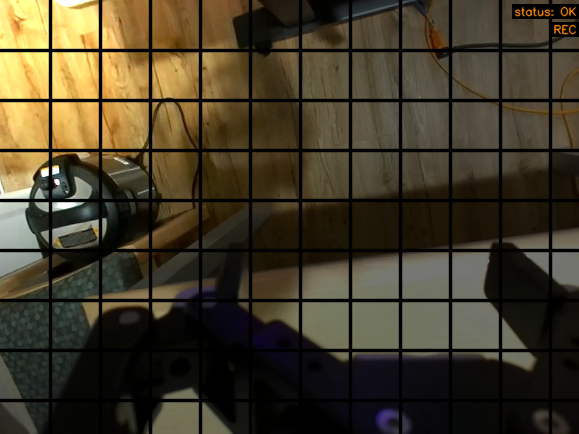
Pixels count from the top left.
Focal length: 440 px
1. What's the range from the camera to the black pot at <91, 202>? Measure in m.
1.12 m.
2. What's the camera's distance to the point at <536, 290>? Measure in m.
0.13 m.
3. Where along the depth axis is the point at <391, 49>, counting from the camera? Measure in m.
1.16 m.
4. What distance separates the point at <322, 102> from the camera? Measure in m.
1.23 m.
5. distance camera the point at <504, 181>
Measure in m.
1.18 m.
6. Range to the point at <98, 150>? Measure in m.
1.38 m.
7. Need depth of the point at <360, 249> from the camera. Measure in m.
1.30 m.
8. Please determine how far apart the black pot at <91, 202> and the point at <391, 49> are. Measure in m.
0.87 m.
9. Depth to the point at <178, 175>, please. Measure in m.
1.35 m.
